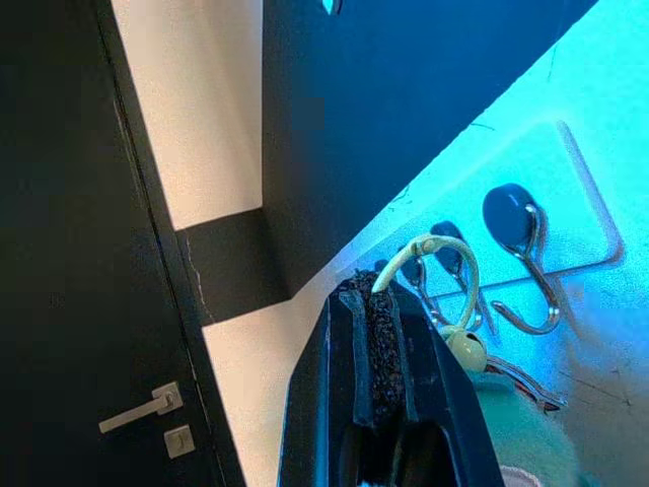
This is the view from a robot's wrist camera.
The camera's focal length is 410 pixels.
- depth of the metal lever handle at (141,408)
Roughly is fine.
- 0.82 m
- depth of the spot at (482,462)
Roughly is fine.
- 0.06 m
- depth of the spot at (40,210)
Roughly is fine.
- 0.85 m
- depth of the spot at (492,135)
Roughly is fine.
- 0.12 m
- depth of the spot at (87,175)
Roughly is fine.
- 0.87 m
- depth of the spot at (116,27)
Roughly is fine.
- 0.90 m
